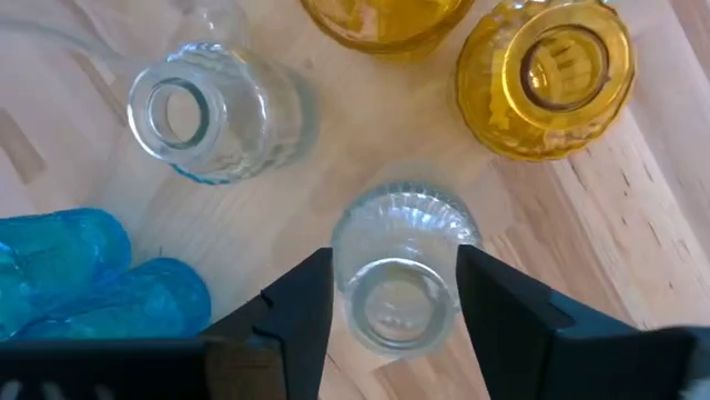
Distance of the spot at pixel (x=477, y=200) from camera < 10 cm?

no

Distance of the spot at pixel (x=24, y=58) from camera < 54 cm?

yes

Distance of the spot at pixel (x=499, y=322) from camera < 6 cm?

no

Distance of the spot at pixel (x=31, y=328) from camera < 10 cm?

no

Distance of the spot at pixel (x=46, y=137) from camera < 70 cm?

yes

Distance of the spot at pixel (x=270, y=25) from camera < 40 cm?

yes

